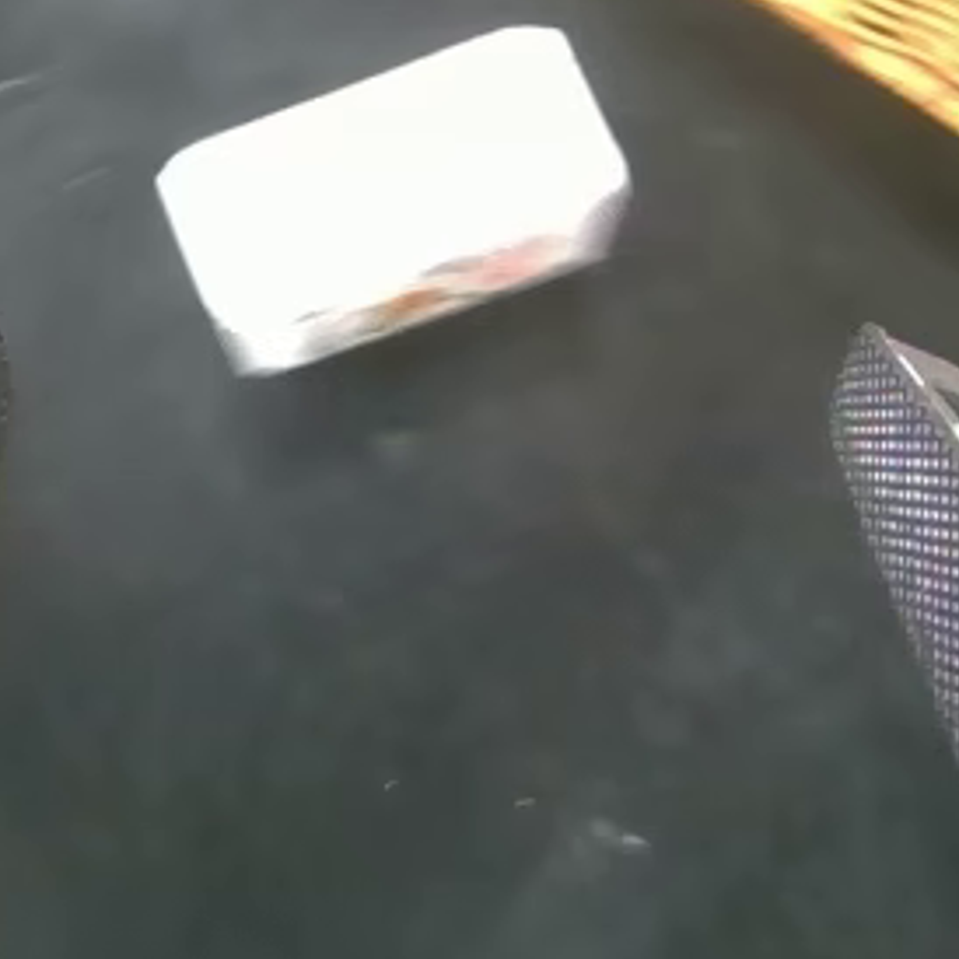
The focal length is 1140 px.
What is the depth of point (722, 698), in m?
0.236
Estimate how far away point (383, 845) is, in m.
0.230
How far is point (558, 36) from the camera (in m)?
0.281
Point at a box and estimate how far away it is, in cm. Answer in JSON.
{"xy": [397, 190], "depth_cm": 22.9}
